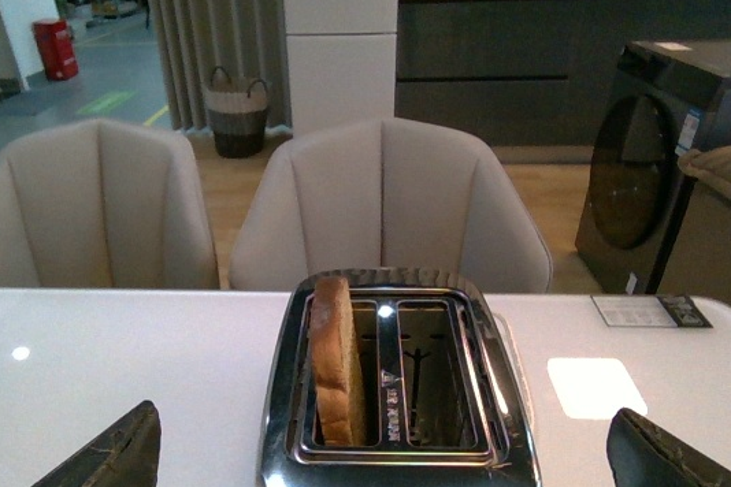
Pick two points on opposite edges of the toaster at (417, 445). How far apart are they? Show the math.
Actual size ~ 14.9 cm
Endpoints: (259, 445), (533, 445)
Size in the image = 533 - 259 = 274 px
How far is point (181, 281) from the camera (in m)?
0.918
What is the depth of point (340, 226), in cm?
89.8
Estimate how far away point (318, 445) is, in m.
0.298
